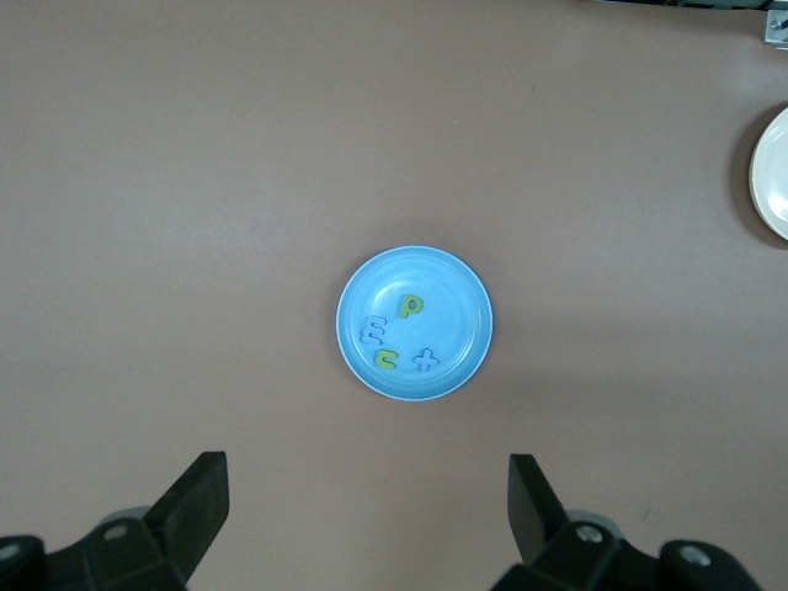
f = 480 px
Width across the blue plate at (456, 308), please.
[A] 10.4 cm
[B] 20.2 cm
[B] 20.2 cm
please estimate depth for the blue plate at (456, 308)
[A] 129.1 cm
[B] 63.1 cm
[B] 63.1 cm
